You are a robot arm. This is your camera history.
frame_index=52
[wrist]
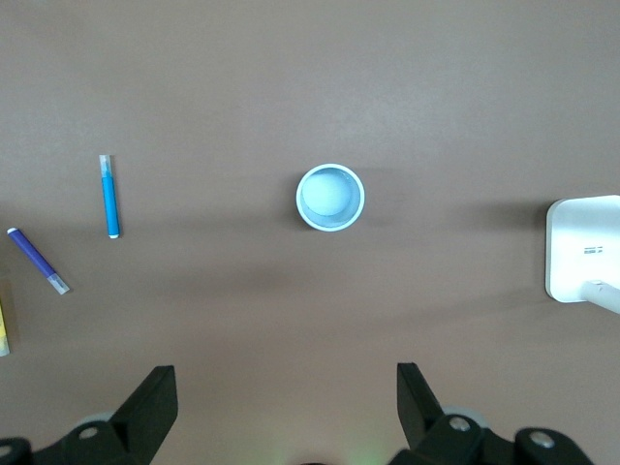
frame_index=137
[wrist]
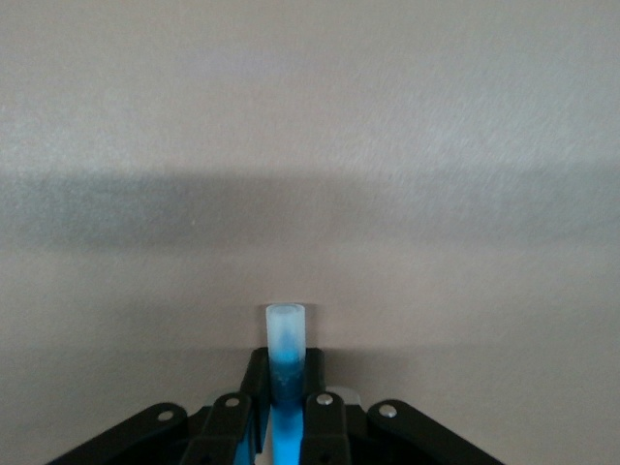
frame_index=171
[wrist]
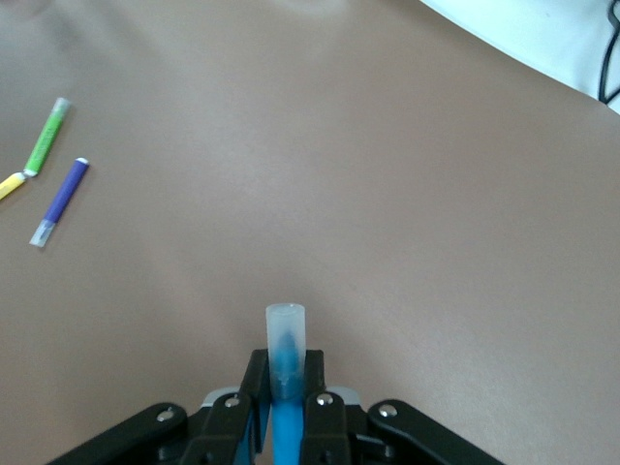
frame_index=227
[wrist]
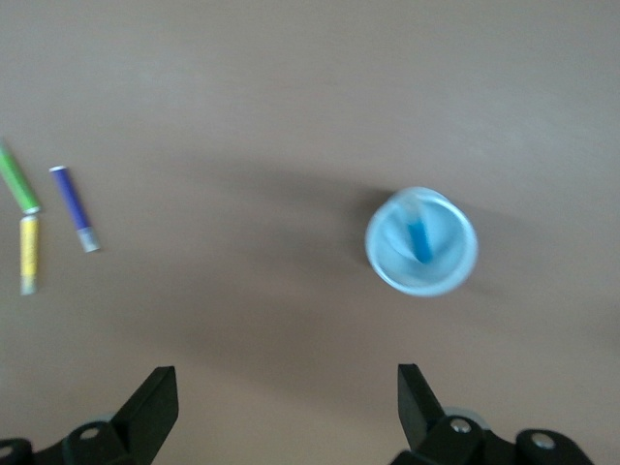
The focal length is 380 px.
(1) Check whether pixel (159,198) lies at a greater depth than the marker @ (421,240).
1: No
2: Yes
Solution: 2
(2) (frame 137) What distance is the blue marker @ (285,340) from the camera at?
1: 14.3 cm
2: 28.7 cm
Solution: 1
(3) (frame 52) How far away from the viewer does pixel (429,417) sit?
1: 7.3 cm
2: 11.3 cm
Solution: 2
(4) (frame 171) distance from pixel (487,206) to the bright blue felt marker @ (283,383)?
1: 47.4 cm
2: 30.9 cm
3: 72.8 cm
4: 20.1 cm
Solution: 2
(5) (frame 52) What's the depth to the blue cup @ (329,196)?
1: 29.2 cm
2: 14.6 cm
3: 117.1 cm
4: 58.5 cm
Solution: 4
